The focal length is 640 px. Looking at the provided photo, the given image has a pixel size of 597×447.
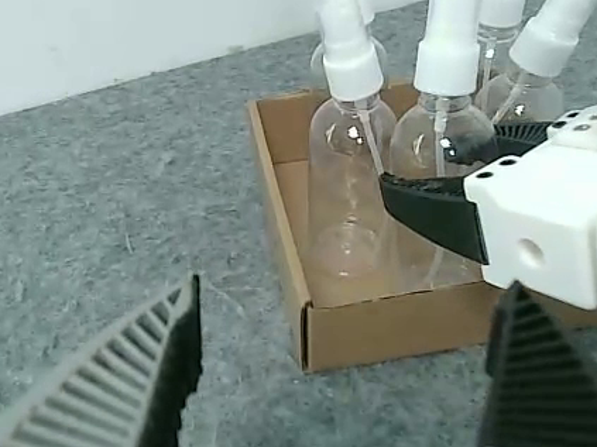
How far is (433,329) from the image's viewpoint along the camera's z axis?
290 millimetres

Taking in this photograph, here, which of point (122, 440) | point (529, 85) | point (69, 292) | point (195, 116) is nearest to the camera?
point (122, 440)

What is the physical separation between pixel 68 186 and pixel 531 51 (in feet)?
0.920

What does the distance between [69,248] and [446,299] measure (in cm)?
21.1

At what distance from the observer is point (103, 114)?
459mm

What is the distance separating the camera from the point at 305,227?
14.50 inches

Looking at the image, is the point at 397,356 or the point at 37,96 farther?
the point at 37,96

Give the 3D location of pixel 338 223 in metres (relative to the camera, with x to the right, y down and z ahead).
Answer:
(0.020, 0.000, 0.322)

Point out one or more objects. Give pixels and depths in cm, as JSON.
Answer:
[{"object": "box", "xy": [384, 327], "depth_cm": 28.2}]

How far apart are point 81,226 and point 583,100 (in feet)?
1.123

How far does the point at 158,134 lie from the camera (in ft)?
1.440

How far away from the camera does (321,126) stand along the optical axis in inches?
11.20

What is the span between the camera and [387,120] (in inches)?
11.21

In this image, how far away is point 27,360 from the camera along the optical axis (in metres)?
0.308

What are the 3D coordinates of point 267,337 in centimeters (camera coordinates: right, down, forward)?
(-1.5, 5.5, 31.4)

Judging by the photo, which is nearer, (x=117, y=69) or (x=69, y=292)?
(x=69, y=292)

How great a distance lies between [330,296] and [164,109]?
0.212 metres

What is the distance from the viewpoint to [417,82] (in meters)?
0.254
